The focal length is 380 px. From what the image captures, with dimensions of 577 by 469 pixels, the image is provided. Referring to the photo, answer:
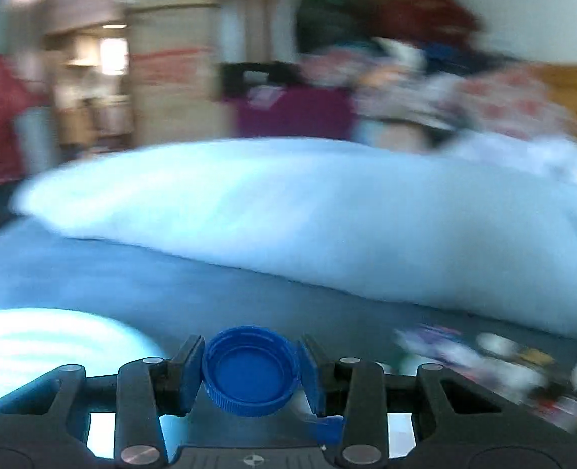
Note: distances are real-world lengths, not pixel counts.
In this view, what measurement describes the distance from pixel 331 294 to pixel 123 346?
37.1 centimetres

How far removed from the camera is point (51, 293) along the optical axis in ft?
1.89

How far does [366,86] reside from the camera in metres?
1.60

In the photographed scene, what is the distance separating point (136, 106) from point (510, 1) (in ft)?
6.06

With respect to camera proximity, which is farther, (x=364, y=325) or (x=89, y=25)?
(x=89, y=25)

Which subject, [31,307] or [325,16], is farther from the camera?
[325,16]

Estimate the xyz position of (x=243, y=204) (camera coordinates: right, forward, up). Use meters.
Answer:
(-0.077, 0.639, 0.051)

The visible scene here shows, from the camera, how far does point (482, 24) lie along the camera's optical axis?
1444mm

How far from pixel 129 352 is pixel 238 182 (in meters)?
0.41

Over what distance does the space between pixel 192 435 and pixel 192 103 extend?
150.9 cm

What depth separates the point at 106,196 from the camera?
28.41 inches

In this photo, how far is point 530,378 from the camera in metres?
0.35

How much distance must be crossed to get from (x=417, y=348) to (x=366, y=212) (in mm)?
233

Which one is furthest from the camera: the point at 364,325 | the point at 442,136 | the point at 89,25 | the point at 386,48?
the point at 89,25

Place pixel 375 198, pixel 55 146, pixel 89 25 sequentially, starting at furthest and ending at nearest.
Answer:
pixel 89 25 → pixel 55 146 → pixel 375 198

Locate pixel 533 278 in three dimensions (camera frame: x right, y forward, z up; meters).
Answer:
(0.370, 0.473, -0.059)

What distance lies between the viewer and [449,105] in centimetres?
134.1

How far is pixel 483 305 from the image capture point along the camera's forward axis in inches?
20.16

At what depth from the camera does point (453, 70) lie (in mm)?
1402

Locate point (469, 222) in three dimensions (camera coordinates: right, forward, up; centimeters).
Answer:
(27.6, 52.5, 2.1)

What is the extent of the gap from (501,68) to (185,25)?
1376mm

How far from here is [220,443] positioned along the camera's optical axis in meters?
0.32

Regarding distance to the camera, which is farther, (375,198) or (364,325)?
(375,198)
